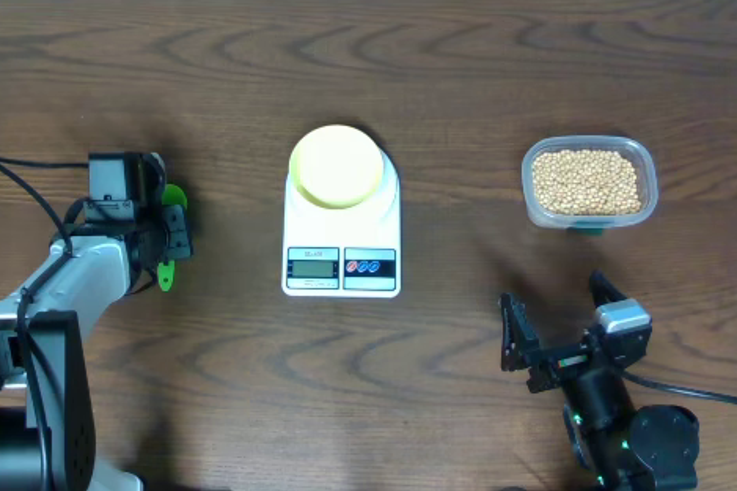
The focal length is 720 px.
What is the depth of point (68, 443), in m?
0.465
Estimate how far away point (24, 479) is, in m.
0.460
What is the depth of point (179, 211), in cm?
84.9
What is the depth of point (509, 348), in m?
0.737
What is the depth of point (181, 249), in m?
0.855
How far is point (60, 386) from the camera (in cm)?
46.4
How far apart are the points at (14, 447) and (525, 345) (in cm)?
46.0
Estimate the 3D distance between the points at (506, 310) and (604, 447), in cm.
15.8
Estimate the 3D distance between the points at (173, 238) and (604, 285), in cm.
48.0
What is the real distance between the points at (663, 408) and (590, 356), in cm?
9.5
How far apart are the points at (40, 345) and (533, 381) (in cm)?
48.0
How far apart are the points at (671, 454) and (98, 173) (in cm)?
57.8
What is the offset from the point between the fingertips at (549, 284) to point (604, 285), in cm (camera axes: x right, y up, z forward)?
5.2, -0.1, -1.4
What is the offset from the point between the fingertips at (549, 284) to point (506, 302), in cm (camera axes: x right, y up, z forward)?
-4.9, -1.9, -1.4
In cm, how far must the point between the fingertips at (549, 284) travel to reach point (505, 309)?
5.6
